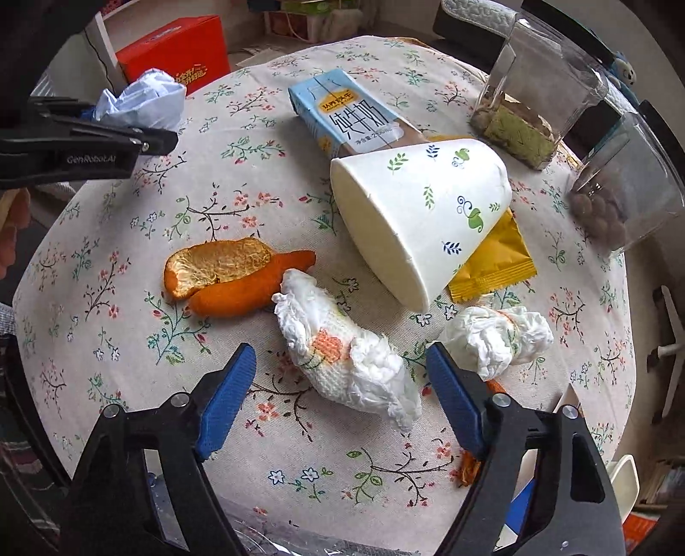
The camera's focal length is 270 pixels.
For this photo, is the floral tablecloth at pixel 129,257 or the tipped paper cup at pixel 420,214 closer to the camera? the tipped paper cup
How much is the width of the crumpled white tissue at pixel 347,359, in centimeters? 3.5 cm
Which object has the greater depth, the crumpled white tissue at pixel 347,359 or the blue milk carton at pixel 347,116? the blue milk carton
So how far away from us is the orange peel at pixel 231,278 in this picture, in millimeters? 139 mm
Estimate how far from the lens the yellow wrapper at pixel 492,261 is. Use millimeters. 143 mm
